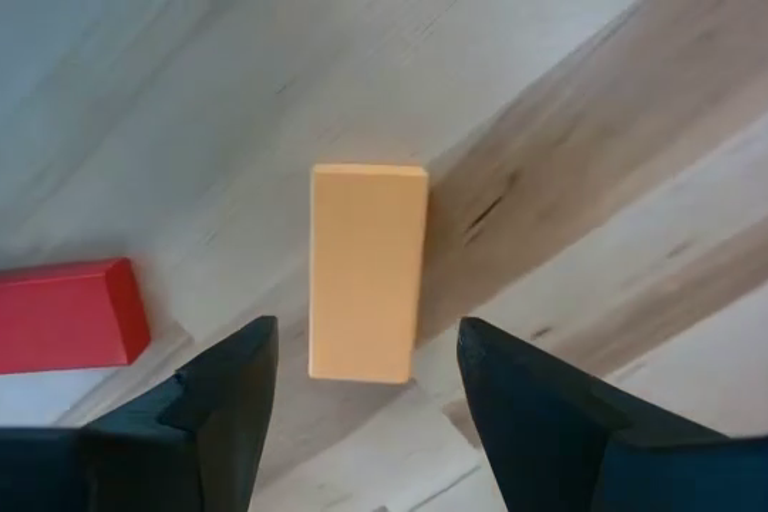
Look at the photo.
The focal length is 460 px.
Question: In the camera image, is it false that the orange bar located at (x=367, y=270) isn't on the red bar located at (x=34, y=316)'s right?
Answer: yes

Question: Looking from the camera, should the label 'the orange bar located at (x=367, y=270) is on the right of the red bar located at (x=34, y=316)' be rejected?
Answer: no

